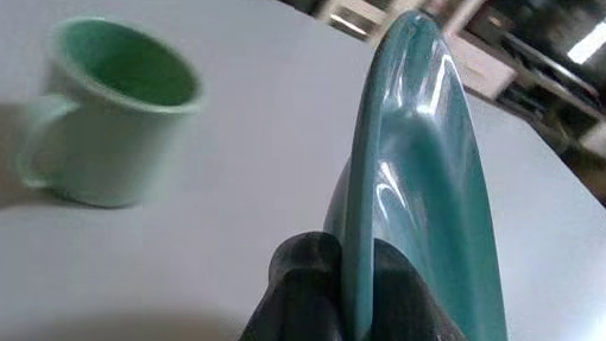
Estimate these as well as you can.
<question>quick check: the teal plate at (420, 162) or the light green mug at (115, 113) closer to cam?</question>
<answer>Pretty sure it's the teal plate.</answer>
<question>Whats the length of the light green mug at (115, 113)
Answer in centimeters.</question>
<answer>I make the light green mug at (115, 113) about 10.8 centimeters.</answer>
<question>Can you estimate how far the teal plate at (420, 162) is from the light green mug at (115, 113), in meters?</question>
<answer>Somewhere around 0.147 meters.</answer>
